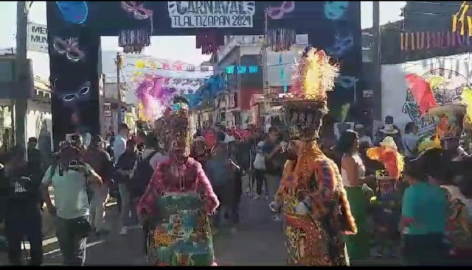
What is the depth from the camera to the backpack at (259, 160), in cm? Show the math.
Edge pixels: (259, 152), (259, 170)
Physical size across the view ≈ 26.8 cm
Size in the image = 170 − 152 = 18 px
Focal length ≈ 600 px
Depth = focal length × physical size / size in the image = 600 × 26.8 / 18 = 893.3 cm
